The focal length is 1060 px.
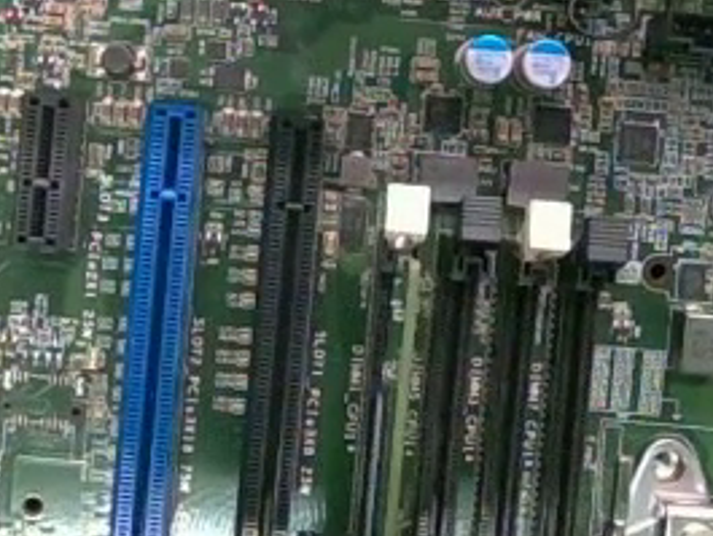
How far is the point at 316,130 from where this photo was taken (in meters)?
0.17

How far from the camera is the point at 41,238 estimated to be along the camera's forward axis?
17.3cm

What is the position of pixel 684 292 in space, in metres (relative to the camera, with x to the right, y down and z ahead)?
(0.056, 0.004, 0.185)

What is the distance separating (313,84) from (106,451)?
0.237 feet

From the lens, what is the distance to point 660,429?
0.612ft

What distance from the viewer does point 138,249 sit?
0.17m

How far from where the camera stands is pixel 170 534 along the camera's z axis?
0.18m

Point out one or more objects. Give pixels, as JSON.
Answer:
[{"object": "ram", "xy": [394, 408]}]

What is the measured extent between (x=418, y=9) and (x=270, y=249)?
0.05 metres

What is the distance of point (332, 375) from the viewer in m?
0.18

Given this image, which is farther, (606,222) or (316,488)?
(316,488)

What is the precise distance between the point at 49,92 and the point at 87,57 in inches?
0.44

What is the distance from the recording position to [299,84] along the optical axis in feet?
0.59

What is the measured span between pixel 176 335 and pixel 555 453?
0.221 ft

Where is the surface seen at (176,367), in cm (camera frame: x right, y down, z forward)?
(-3.0, 1.6, 17.8)

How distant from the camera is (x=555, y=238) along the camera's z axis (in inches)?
6.44
